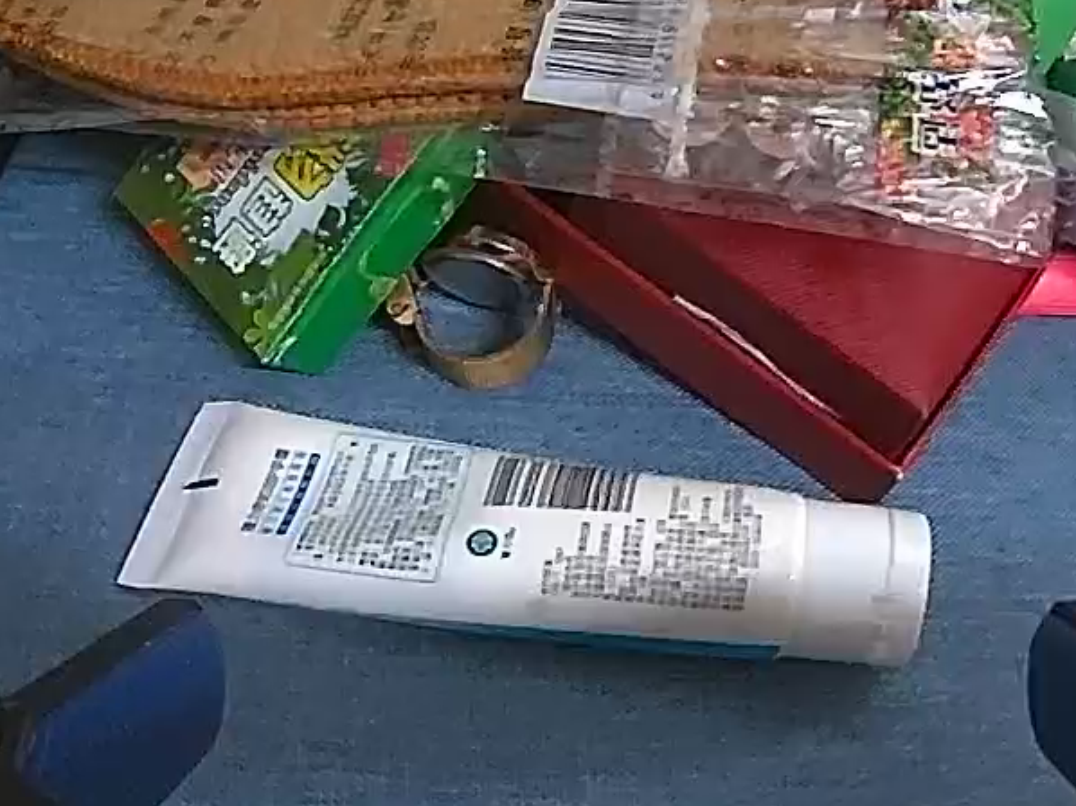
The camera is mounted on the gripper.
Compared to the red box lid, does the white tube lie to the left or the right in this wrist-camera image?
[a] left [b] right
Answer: a
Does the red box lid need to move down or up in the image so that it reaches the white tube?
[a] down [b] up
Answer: a
